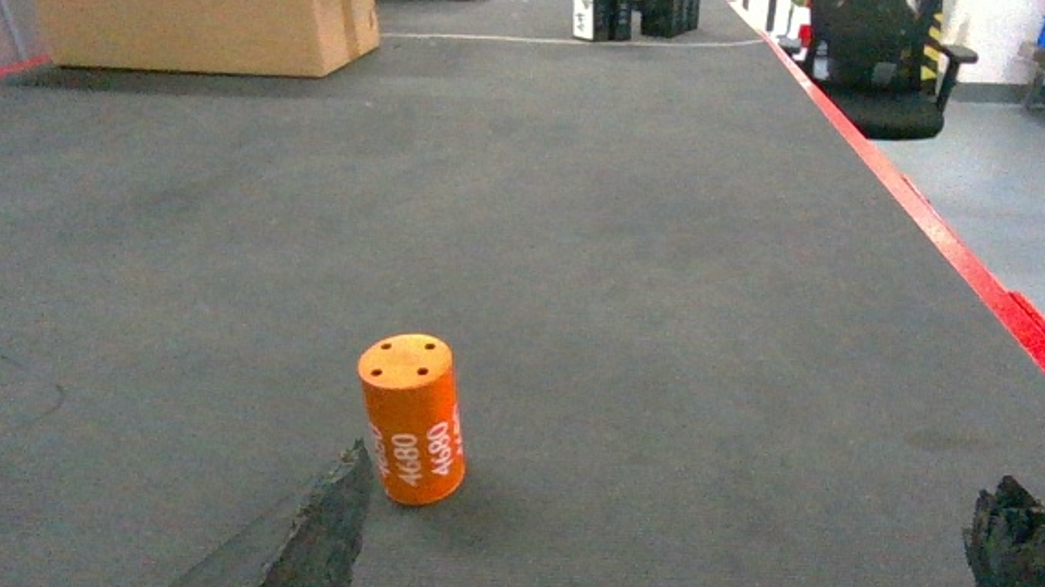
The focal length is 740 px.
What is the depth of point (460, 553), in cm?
36.2
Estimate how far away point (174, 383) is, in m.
0.47
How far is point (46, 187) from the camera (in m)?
0.76
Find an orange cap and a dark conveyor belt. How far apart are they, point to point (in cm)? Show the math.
Orange cap: at (407, 372), depth ~ 35.4 cm
Dark conveyor belt: at (743, 405), depth ~ 46.8 cm
Offset across the image ~ 18.9 cm
Depth offset = 46.8 - 35.4 = 11.4 cm
Total distance = sqrt(offset across the image**2 + depth offset**2) = sqrt(18.9**2 + 11.4**2) = 22.1 cm
